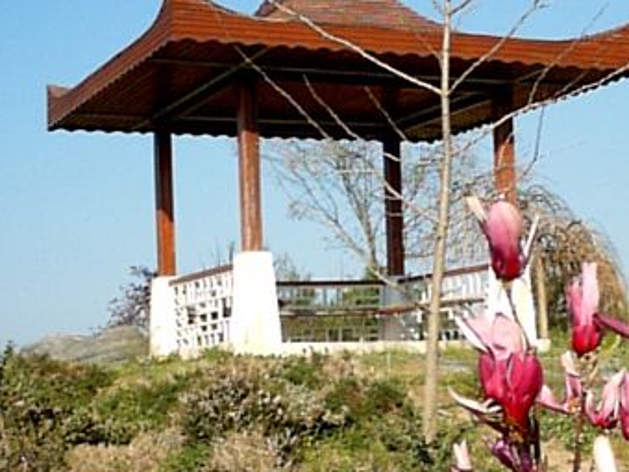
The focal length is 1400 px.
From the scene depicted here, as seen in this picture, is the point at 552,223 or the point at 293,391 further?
the point at 552,223

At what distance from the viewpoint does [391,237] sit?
15.2 metres

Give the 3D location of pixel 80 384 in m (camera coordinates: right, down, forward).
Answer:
(-1.74, 1.11, 10.63)

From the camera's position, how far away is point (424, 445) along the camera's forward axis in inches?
310

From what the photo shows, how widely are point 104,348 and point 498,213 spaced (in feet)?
51.2

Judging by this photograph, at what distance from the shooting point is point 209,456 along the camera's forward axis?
8.13 meters

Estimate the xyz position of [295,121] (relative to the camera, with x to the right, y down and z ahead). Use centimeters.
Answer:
(-20, -124, 1547)

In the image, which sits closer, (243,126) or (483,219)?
(483,219)

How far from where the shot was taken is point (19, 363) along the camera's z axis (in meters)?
10.4

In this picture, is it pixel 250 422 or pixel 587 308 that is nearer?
pixel 587 308

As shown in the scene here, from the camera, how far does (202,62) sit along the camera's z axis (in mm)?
11804

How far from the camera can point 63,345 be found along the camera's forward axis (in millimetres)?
16998

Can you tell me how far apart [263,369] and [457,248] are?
986 centimetres

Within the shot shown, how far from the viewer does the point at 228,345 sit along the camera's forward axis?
12.6 meters

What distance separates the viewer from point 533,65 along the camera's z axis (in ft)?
39.9

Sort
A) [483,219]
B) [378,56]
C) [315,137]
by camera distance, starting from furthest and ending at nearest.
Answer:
[315,137], [378,56], [483,219]

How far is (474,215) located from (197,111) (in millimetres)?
13399

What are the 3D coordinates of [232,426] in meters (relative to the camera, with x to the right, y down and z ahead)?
(-0.51, 1.17, 8.63)

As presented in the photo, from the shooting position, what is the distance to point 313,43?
11.2 meters

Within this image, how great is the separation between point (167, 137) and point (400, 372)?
15.7 feet

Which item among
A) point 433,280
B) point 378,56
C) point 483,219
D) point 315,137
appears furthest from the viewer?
point 315,137

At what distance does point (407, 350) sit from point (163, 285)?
2979mm

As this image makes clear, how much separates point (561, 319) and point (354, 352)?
8.66m
